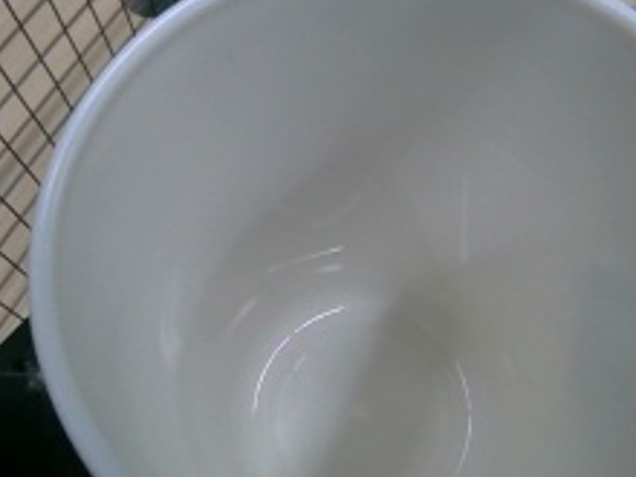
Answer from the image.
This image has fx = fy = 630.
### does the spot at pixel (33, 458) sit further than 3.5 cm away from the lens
yep

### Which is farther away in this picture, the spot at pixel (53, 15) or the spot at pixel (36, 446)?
spot at pixel (53, 15)

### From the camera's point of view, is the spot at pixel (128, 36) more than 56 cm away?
nope

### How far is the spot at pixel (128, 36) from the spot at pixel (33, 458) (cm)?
29.8

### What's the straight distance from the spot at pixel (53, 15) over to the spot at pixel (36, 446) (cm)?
33.1

